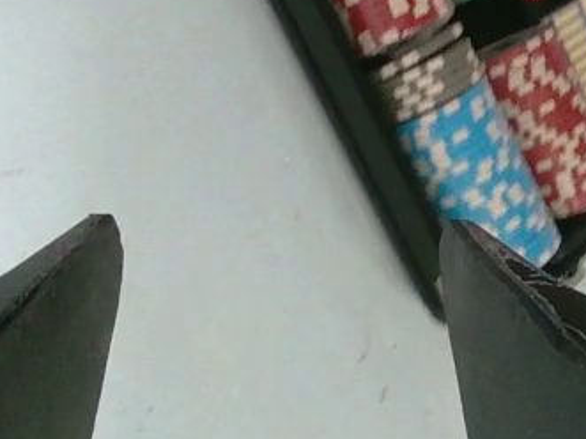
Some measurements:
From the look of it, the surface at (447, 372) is 30.9 cm from the camera.
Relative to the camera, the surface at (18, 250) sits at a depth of 23.3 cm.
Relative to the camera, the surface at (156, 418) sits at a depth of 25.3 cm.
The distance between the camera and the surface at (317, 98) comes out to 28.4 cm.
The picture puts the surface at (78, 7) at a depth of 24.2 cm.
